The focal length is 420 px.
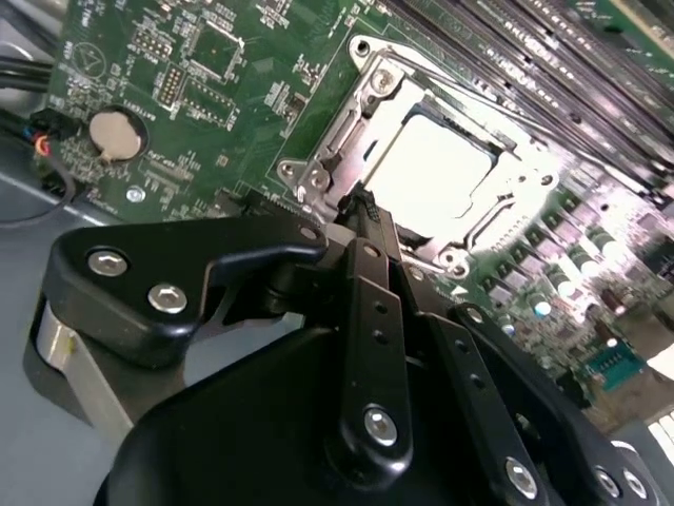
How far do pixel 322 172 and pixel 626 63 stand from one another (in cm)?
11.9

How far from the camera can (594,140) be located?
0.544 ft

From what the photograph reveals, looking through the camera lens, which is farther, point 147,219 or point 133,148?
point 147,219

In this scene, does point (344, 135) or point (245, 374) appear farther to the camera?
point (344, 135)

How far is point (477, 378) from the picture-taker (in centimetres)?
8.7

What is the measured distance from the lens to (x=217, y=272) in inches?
3.53

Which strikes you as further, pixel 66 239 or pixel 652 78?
pixel 652 78

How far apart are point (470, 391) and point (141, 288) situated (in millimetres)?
64

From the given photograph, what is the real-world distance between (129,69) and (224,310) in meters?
0.12

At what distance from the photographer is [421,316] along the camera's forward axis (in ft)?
0.34

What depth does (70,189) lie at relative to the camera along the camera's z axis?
169 mm

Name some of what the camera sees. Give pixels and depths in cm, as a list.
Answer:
- green motherboard [212,117]: 16.8 cm
- coin cell battery [114,136]: 16.6 cm
- cpu [441,170]: 16.7 cm

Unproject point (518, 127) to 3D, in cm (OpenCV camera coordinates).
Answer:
(7.3, -4.9, 16.5)

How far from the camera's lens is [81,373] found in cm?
7.3

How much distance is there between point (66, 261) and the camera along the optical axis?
0.07 metres

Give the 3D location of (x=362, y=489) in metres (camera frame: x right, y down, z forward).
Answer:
(0.004, 0.036, 0.061)

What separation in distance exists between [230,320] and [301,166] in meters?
0.09

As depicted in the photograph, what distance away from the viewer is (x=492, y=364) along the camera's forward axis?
0.349 ft
